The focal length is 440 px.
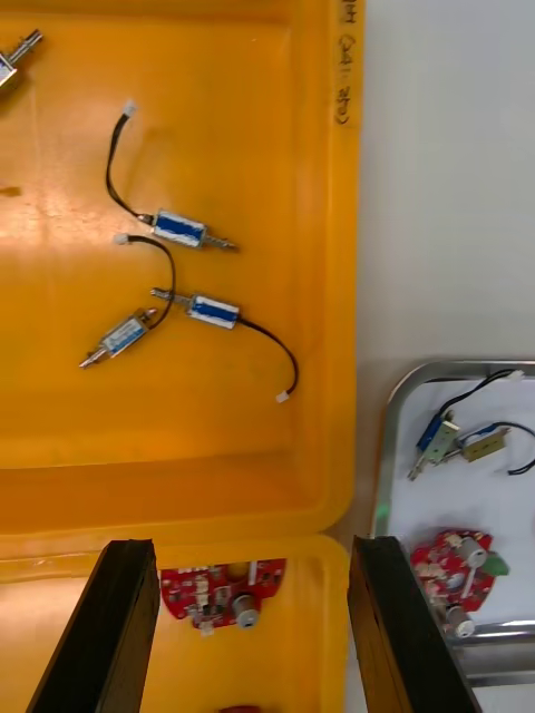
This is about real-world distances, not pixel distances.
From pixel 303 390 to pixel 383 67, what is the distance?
0.21 metres

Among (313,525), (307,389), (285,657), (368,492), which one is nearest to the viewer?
(313,525)

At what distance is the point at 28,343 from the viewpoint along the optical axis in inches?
10.75

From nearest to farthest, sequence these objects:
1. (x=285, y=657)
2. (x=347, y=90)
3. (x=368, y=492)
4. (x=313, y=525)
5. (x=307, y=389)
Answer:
1. (x=347, y=90)
2. (x=313, y=525)
3. (x=307, y=389)
4. (x=368, y=492)
5. (x=285, y=657)

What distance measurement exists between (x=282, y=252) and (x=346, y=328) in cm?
7.9

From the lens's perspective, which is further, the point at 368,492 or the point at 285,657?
the point at 285,657

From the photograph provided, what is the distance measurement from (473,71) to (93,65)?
9.07 inches

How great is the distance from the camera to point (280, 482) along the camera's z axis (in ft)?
0.89

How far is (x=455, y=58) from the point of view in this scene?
0.27m

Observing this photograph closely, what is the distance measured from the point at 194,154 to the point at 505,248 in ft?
0.71

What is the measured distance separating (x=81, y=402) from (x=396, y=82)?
0.28m

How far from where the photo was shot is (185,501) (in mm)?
254

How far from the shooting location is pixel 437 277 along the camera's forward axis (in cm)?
29.5

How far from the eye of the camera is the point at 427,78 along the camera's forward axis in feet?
0.88

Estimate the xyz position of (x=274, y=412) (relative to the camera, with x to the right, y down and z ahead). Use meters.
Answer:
(0.012, 0.046, 0.301)

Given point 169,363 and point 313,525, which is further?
point 169,363

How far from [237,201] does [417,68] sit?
5.43 inches

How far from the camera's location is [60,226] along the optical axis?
0.26 metres

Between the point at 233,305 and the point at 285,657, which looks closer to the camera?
the point at 233,305

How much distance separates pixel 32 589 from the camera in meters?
0.31

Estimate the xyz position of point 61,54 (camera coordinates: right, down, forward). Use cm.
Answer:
(-11.0, -16.4, 24.4)

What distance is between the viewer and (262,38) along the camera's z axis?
25.3 cm

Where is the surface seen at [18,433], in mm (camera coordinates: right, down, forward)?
(-156, 58, 284)
